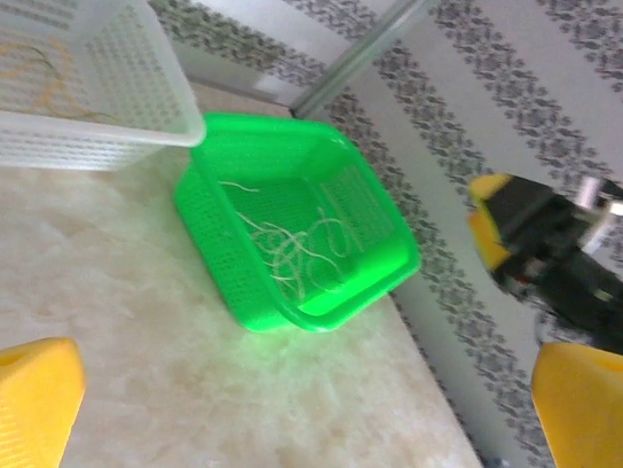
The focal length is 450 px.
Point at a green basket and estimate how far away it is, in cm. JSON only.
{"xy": [214, 224], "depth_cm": 45.8}
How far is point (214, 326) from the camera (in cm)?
46.1
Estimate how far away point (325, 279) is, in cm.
64.3
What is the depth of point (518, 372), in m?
0.707
